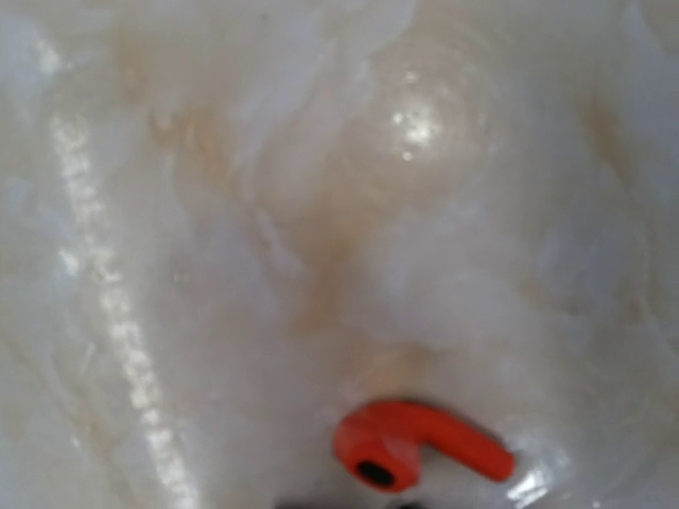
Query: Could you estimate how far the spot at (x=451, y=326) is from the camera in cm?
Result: about 9.2 centimeters
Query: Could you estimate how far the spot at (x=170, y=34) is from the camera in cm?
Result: about 9.0 centimeters
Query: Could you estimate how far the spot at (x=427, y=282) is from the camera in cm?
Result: about 9.2 centimeters
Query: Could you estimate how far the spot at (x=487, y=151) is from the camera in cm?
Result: about 9.0 centimeters
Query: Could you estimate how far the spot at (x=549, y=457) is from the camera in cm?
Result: about 9.3 centimeters
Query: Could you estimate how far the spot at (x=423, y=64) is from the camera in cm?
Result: about 9.0 centimeters
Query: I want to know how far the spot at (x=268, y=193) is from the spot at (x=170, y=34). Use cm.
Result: about 3.4 centimeters
